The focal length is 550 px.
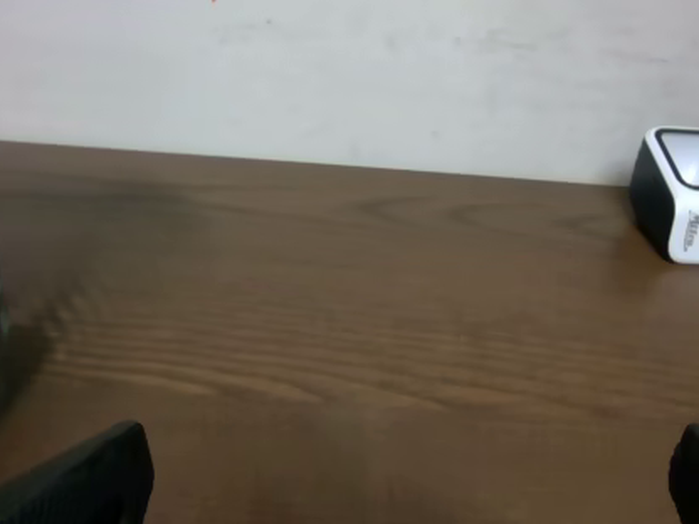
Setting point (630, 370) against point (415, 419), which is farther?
point (630, 370)

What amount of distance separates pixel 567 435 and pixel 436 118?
0.371m

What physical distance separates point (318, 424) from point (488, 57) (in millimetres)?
399

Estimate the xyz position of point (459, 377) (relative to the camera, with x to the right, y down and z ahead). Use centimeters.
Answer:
(7.0, 7.3, 34.0)

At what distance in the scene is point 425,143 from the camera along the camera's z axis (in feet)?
1.928

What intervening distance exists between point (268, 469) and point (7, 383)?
0.557ft

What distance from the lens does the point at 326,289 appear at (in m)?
0.420

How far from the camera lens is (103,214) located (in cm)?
51.7

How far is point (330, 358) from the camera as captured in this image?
0.357 meters

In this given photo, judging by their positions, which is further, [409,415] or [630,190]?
[630,190]

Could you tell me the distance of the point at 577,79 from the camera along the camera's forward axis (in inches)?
20.90

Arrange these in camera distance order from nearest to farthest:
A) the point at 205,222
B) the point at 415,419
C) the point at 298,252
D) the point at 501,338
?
the point at 415,419
the point at 501,338
the point at 298,252
the point at 205,222

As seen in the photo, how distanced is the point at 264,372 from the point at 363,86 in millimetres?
337

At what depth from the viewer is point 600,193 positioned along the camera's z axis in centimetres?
57.2

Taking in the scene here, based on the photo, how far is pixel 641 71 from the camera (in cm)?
51.8

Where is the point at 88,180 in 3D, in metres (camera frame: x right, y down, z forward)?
(-0.260, -0.082, 0.578)

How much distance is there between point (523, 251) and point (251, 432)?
0.282 m

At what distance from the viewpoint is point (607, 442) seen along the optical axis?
0.295 meters

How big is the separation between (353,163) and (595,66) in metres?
0.272

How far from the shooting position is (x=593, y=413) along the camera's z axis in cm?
31.3

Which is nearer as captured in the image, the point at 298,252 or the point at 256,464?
the point at 256,464

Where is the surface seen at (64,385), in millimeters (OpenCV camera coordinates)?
(-166, 73, 340)

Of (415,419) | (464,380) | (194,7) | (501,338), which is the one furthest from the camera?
(194,7)
